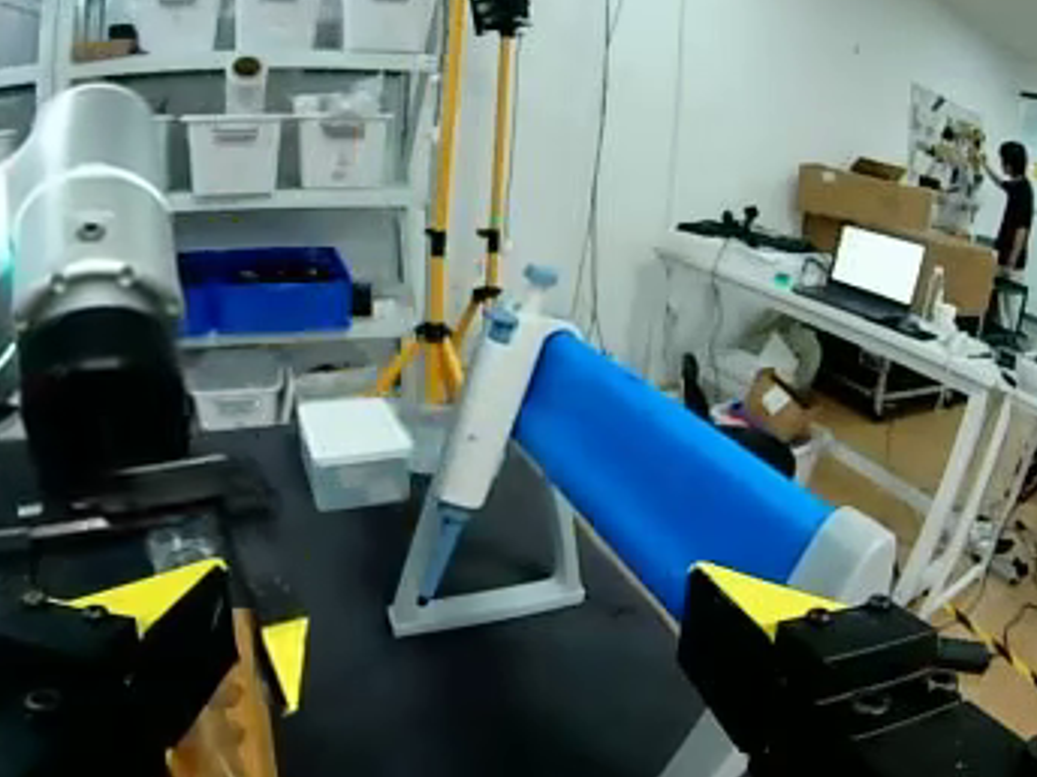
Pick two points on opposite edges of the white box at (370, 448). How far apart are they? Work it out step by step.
True span ~ 11.0 cm
Endpoints: (305, 459), (412, 442)
Apparent span = sqrt((412 - 305)**2 + (459 - 442)**2) = 108 px
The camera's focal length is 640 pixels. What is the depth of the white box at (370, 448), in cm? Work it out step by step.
Distance from the camera = focal length * true span / apparent span = 640 * 11.0 / 108 = 65.2 cm
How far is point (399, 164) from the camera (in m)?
2.27
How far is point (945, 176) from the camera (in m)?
3.35
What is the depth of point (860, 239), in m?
1.83
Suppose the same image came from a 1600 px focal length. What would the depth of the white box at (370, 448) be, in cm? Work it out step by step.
Distance from the camera = focal length * true span / apparent span = 1600 * 11.0 / 108 = 163.0 cm
